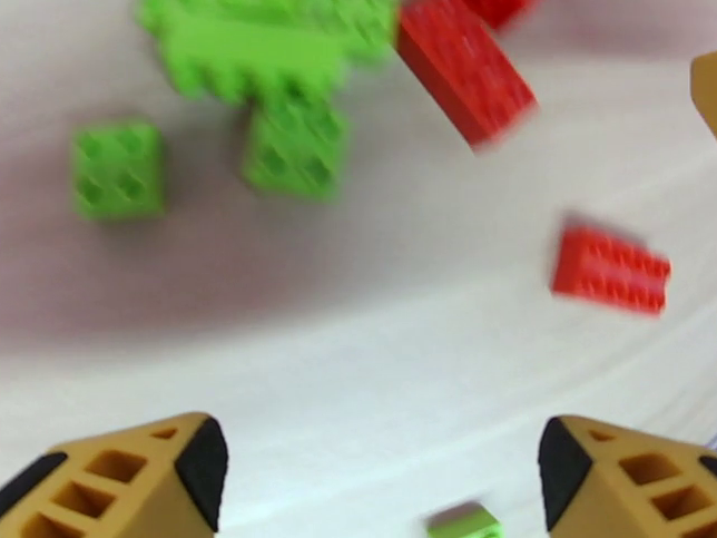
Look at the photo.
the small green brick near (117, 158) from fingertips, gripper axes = 9 cm left / 4 cm up / 8 cm forward
